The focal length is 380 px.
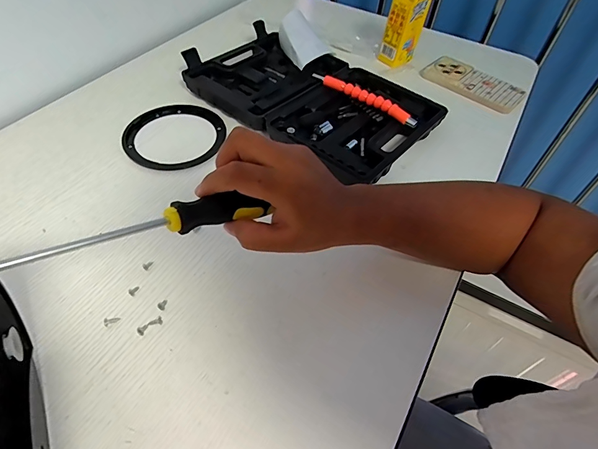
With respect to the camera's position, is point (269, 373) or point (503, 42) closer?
point (269, 373)

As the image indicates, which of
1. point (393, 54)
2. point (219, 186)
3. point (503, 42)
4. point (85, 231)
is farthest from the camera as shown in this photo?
point (503, 42)

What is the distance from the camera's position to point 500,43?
4.251ft

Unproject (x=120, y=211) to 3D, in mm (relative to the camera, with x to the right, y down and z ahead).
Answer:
(-205, -15, 434)

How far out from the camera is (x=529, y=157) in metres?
0.98

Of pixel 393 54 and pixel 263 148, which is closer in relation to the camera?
pixel 263 148

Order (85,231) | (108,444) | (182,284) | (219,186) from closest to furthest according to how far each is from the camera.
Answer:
(219,186), (108,444), (182,284), (85,231)

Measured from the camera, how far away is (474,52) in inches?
31.40

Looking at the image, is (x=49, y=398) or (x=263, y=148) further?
(x=49, y=398)

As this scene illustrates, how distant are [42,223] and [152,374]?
22.5cm

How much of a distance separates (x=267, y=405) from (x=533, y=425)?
0.19 m

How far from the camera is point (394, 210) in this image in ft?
1.02

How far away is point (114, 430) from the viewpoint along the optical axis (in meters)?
0.29

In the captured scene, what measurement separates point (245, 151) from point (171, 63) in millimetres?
573

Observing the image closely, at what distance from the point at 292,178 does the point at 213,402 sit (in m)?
0.19

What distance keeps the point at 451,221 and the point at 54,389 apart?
0.36 m

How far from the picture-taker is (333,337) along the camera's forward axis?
0.35 metres

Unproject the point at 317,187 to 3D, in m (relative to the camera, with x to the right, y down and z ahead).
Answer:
(0.013, -0.026, 0.267)

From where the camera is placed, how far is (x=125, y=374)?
1.043 feet

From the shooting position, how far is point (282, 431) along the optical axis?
0.979 ft

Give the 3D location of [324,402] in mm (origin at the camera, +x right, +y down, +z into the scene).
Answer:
(21, 148, 315)

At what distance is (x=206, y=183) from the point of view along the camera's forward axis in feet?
0.85

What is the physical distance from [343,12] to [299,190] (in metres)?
0.77
